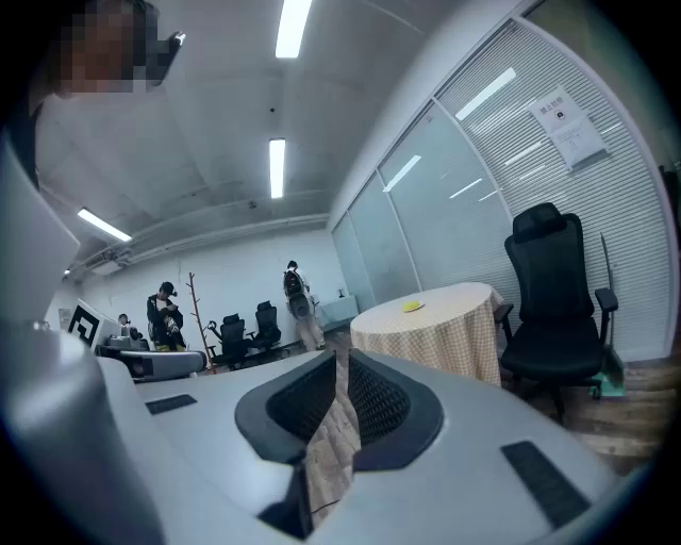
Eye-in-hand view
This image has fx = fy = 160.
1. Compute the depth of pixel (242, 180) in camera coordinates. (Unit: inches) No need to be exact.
109 inches
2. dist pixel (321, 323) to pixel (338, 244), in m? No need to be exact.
1.79 meters
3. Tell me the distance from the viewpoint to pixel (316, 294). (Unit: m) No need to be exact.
3.73 meters
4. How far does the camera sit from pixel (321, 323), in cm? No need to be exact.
313 centimeters
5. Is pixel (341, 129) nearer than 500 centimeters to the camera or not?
yes
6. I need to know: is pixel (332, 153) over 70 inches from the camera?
yes
